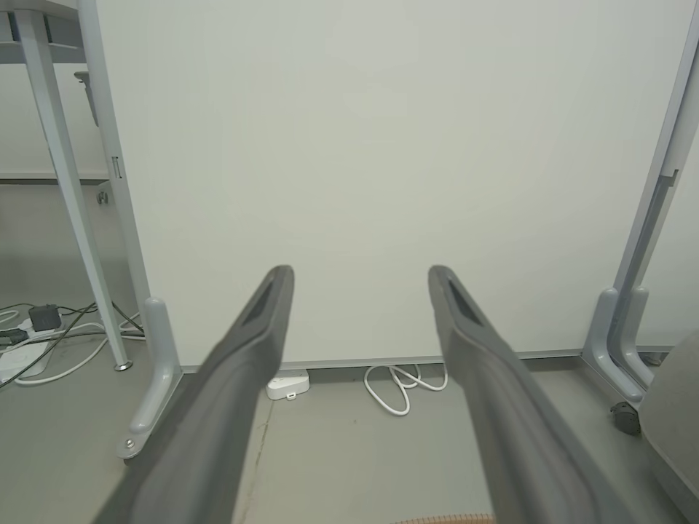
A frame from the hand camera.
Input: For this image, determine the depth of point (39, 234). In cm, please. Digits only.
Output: 177.0
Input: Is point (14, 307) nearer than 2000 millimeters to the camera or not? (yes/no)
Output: Yes.
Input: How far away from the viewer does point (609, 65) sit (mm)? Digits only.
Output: 567
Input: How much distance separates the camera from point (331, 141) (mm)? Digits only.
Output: 609
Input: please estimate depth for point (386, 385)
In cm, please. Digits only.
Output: 84.0
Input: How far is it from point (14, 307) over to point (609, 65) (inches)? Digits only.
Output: 64.5
